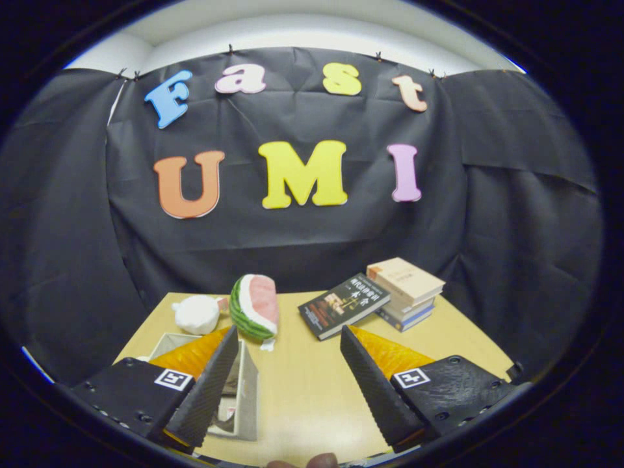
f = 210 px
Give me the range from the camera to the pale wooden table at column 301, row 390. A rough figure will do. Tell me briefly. It's roughly 13 in from the lens.
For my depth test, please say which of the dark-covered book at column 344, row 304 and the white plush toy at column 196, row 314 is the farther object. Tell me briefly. The dark-covered book, by depth.
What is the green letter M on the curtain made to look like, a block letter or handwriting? The M is yellow, and it's a block letter.
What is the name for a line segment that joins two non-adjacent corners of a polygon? It is called a diagonal.
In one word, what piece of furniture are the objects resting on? Table
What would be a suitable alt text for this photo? A two-jawed gripper reaches over a table of assorted items in front of a backdrop decorated with colourful letters.
